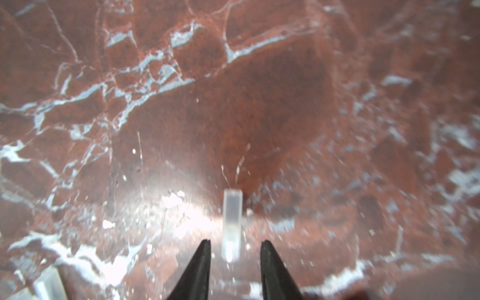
### gap between jaw tips and the translucent white protective cap at <232, 195> (mm)?
Roughly 27mm.

